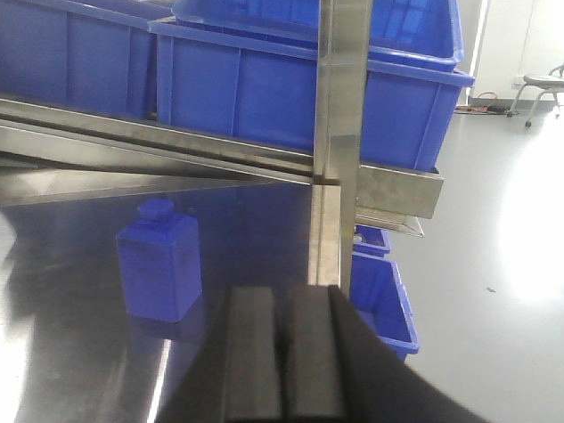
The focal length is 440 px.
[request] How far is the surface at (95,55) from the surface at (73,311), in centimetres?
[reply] around 49.7 cm
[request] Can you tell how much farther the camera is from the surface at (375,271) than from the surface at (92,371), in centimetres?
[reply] around 93.3 cm
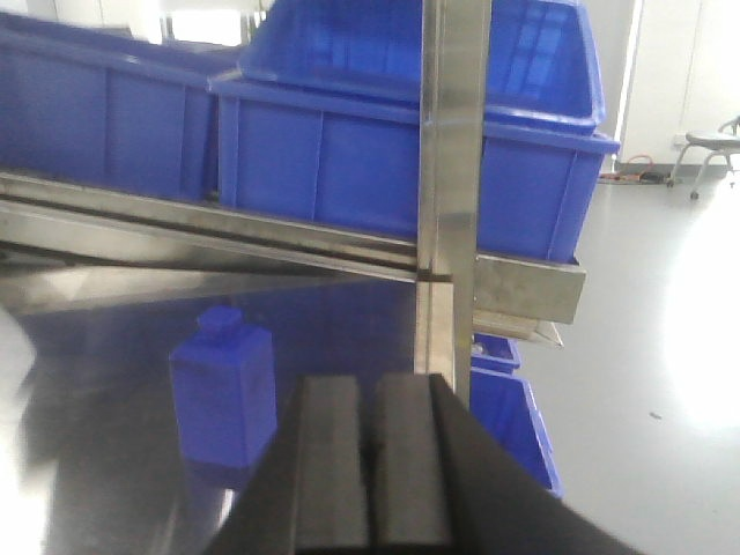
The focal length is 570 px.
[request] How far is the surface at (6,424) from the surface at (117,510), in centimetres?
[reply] around 12.5 cm
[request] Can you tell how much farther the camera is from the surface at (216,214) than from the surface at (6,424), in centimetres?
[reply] around 30.6 cm
